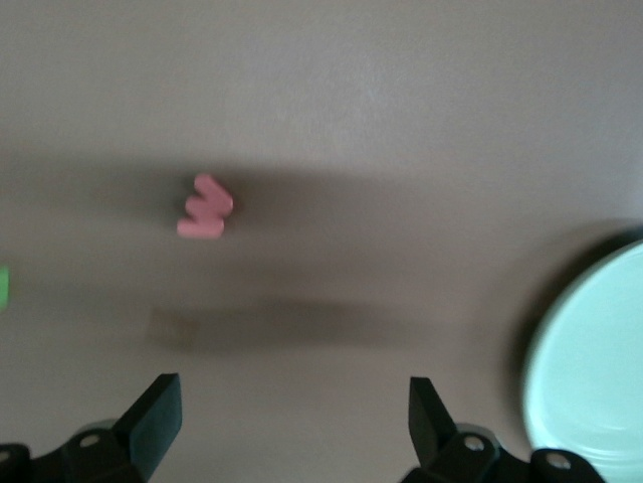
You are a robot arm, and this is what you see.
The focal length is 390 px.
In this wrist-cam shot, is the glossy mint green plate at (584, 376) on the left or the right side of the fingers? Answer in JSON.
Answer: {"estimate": "right"}
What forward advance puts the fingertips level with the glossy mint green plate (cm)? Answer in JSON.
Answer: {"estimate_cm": 9.4}
